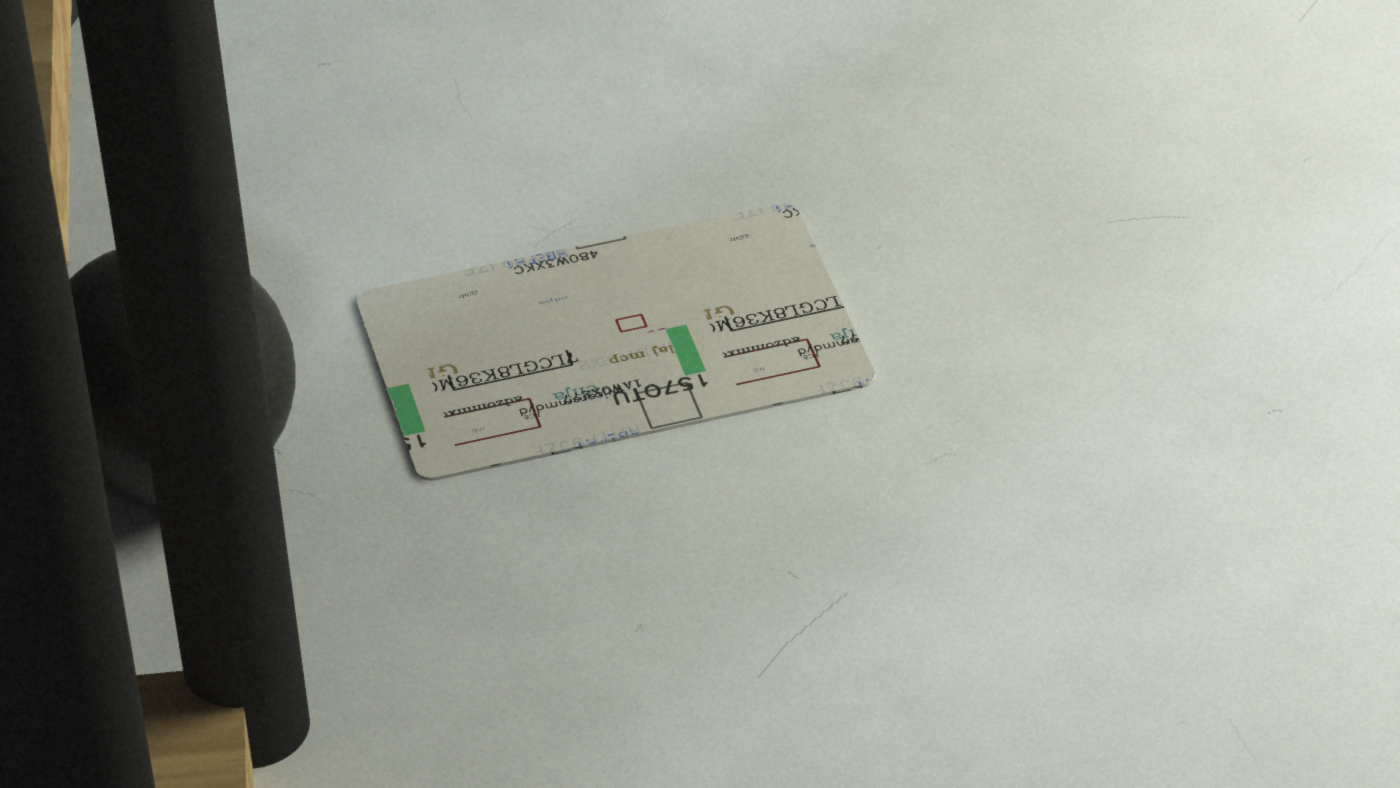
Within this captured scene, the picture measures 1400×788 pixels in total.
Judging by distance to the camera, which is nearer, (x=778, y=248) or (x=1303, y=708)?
(x=1303, y=708)

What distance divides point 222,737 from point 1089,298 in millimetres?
193

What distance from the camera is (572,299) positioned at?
83.3 centimetres

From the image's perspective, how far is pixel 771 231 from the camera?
84.6 centimetres

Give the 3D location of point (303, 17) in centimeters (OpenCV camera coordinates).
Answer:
(-8.0, -7.6, 90.2)

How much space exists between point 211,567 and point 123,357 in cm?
6.2

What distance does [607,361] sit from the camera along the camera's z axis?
82.0 centimetres

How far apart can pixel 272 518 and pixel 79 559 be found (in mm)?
330

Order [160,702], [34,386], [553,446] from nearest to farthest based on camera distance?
[34,386], [160,702], [553,446]

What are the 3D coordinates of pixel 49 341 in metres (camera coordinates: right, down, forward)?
(-0.054, -0.004, 0.372)

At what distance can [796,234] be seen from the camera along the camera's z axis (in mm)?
845

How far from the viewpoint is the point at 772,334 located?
0.82m

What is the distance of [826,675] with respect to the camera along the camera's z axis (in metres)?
0.76

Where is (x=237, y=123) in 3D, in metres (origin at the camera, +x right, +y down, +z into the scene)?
(-0.091, -0.053, 0.877)

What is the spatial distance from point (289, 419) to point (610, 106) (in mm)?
106

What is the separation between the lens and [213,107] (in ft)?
2.17

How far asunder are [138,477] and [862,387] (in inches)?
5.27

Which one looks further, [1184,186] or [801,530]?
[1184,186]

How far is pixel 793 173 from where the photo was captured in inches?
33.84

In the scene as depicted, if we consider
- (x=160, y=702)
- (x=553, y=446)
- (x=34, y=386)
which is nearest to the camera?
(x=34, y=386)

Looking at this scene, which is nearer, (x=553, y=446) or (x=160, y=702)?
(x=160, y=702)

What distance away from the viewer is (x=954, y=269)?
83.7 cm

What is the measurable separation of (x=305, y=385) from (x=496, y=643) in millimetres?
77
